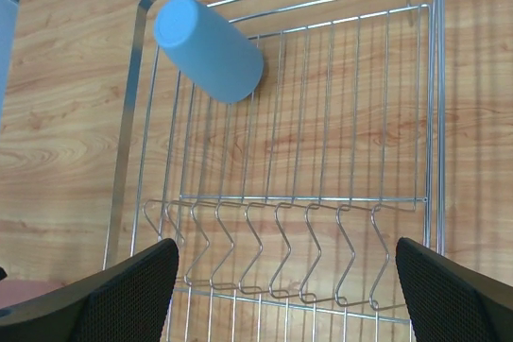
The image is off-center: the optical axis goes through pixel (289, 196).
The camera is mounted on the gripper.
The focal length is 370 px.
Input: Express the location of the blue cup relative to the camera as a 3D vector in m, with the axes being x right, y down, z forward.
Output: -0.077, -0.138, 0.336
